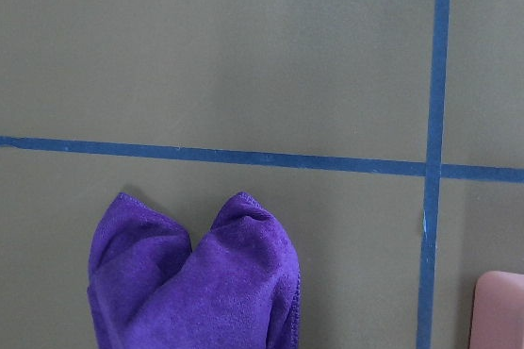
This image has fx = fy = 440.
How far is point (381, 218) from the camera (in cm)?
32.0
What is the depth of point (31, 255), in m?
0.369
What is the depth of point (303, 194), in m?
0.331
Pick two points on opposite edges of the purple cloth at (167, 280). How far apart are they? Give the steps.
Physical span ≈ 15.3 cm
Edges: (90, 280), (299, 280)
Span in pixels = 299 − 90 = 209 px
